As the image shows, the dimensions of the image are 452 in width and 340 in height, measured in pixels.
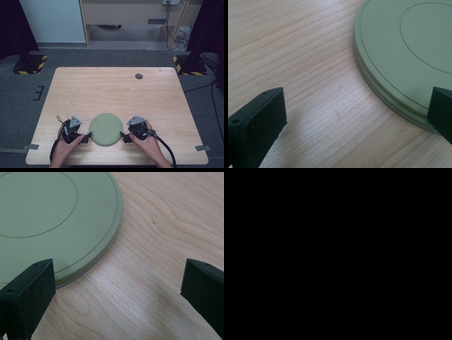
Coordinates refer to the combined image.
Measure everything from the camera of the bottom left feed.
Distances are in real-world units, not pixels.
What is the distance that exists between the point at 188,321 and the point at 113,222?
0.309 feet

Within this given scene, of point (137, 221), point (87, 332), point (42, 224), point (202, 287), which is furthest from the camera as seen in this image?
point (137, 221)

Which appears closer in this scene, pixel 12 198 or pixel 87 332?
pixel 87 332

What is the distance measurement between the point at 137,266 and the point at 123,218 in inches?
1.95

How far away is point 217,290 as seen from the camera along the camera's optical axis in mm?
69

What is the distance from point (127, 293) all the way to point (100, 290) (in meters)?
0.020

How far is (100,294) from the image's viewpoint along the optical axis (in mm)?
112

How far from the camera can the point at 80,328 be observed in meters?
0.101

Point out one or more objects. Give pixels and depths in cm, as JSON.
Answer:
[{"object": "plate", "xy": [28, 224], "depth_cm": 12.2}]

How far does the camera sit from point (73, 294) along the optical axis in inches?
4.36

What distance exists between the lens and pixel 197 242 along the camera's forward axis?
14.0 centimetres

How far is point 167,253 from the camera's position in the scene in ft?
0.434

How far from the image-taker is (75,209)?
0.134 metres

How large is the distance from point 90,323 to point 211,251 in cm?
11.8

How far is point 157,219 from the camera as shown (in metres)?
0.148

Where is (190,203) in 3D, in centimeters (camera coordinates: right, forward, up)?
(8.2, 16.2, 5.5)

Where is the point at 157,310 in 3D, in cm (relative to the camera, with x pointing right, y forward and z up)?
(3.3, 11.1, -3.9)

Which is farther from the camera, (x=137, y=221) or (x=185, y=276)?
(x=137, y=221)
